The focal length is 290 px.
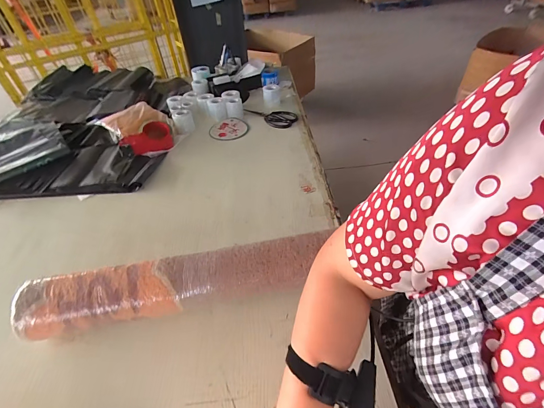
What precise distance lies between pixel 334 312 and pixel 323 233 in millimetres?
211

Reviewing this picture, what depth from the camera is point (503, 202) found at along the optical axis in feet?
0.58

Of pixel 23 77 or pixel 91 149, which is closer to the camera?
pixel 91 149

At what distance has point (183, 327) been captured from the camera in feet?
1.62

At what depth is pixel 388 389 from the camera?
0.43 metres

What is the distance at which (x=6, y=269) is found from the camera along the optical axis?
0.64 meters

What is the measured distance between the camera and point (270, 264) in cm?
50.3

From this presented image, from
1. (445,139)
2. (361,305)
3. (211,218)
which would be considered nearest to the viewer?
(445,139)

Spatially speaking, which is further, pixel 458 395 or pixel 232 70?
pixel 232 70

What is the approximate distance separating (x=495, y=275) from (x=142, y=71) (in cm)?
159.6

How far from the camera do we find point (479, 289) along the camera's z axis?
0.21 meters

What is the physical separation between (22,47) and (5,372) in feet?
5.94

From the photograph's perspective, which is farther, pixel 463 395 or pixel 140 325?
pixel 140 325

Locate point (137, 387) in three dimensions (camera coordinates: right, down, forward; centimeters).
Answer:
(-20.1, 27.5, 43.9)

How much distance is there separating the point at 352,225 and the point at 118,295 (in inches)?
15.74

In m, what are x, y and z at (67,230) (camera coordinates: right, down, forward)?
(-0.499, 0.064, 0.715)

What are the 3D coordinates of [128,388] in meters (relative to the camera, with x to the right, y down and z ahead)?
(-0.213, 0.275, 0.436)

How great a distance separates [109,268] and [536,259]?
0.56 m

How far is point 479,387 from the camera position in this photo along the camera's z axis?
0.21 m

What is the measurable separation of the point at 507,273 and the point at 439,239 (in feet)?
0.14

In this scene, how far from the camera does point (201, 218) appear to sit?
71.8 centimetres

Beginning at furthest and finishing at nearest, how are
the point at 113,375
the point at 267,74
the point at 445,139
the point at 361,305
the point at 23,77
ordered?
the point at 23,77, the point at 267,74, the point at 113,375, the point at 361,305, the point at 445,139

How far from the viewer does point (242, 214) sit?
0.70m
